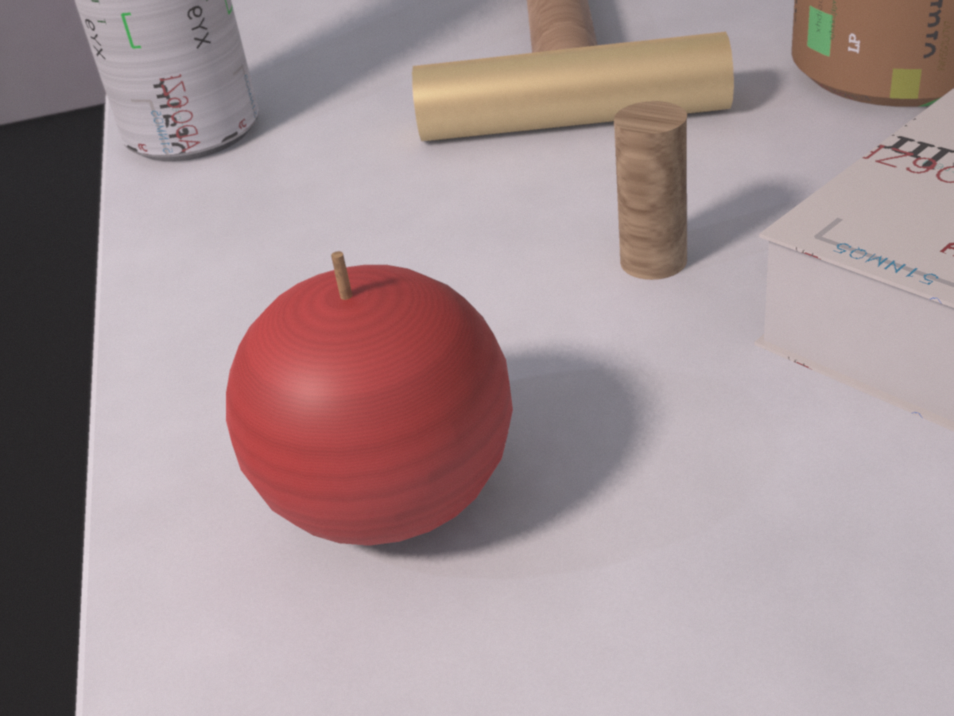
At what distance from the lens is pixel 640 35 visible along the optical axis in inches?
18.21

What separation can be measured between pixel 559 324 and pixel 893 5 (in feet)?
0.529

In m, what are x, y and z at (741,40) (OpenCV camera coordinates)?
(0.105, -0.126, 0.447)

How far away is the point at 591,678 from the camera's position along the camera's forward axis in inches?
8.62

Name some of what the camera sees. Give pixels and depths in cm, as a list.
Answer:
- hammer [569, 78]: 38.7 cm

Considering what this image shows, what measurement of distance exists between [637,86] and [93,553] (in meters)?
0.236

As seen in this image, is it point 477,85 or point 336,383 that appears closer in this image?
point 336,383

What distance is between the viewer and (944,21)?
362mm

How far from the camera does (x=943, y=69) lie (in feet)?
1.219

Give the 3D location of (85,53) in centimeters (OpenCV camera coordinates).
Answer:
(-92.7, -72.0, 266.2)

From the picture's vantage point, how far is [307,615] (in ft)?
0.786

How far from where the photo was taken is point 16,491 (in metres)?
1.647

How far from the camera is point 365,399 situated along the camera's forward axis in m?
0.217

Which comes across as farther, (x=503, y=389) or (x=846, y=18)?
(x=846, y=18)

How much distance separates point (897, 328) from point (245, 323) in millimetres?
179

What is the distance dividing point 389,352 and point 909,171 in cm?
15.3

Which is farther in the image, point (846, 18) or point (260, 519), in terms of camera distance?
point (846, 18)

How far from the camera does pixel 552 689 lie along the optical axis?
218 millimetres
